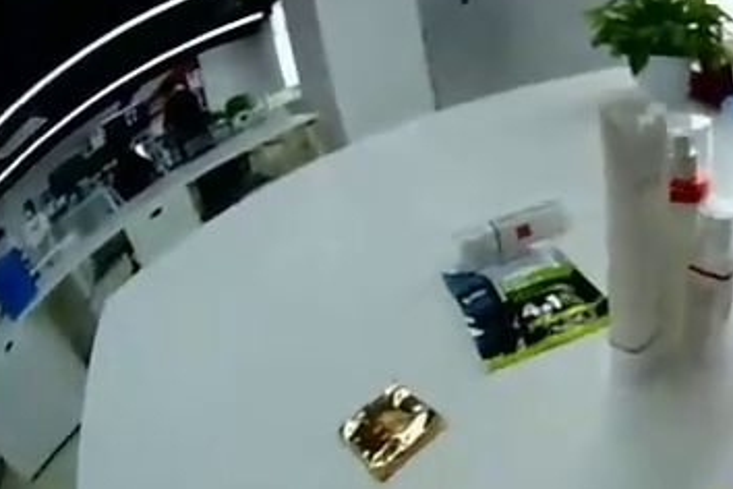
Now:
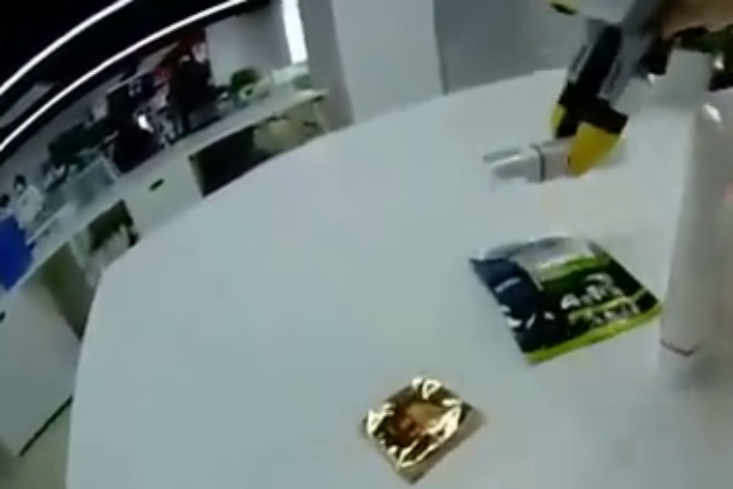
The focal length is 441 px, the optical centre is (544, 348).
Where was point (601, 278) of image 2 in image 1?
[562, 287]
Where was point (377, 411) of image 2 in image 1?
[353, 419]
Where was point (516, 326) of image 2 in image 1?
[478, 335]
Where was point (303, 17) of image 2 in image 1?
[292, 42]
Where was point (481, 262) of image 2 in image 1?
[452, 276]
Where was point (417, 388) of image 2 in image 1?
[388, 397]
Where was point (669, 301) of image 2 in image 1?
[614, 303]
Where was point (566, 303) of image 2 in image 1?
[526, 312]
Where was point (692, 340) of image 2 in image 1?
[639, 339]
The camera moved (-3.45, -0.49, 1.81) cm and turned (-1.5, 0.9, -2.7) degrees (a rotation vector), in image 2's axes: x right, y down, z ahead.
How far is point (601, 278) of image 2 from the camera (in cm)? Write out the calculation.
Match in image 1: (562, 287)
Lens distortion: small
Corrected for the turn = (562, 287) rotated by (1.5, -0.9, 2.7) degrees = (558, 276)
Shift in x = 558 - 601 = -43 px
Pixels from centre = 558 - 544 = 14 px
Depth = (focal length · move right - pixels from centre · move ahead) / shift = (441 · (-3.45) - 14 · 1.81) / (-43) = (-1521.45 - 25.34) / (-43) = -1546.79 / (-43) = 36.0 cm
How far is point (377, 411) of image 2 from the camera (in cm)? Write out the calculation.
Match in image 1: (353, 419)
Lens distortion: too large to triangulate
Depth ≈ 28.5 cm
